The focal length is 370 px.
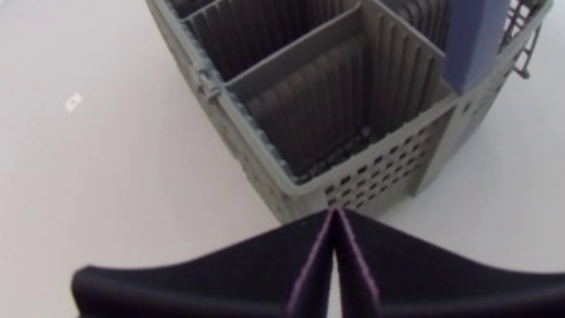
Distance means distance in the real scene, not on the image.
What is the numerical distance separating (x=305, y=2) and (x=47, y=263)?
0.898ft

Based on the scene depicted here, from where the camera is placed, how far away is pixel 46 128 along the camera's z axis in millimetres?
302

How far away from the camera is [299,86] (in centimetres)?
16.7

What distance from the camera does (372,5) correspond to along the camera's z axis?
14.5cm

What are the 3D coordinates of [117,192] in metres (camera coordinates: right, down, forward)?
(-0.126, 0.028, 0.259)

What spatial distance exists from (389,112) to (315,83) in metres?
0.046

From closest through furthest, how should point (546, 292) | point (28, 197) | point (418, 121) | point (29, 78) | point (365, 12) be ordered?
point (546, 292) → point (418, 121) → point (365, 12) → point (28, 197) → point (29, 78)

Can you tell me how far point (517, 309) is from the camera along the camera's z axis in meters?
0.034

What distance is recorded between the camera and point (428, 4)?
6.41 inches

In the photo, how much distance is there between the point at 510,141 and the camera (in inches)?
8.62

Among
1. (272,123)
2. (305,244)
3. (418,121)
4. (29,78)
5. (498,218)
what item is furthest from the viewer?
(29,78)

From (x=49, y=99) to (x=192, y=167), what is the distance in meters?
0.198

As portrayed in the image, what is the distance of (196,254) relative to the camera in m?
0.229

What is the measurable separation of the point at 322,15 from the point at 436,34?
0.215ft

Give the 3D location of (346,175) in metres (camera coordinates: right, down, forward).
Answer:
(0.022, 0.006, 0.126)

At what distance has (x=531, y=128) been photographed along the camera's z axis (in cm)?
21.9

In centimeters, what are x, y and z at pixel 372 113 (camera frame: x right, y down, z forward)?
(5.1, -2.6, 20.3)

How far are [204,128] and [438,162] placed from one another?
0.166 meters

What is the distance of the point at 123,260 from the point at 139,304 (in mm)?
222

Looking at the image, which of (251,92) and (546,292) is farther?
(251,92)

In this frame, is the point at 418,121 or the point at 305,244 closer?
the point at 305,244

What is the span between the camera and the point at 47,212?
0.264 m

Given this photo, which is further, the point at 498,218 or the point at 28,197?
the point at 28,197
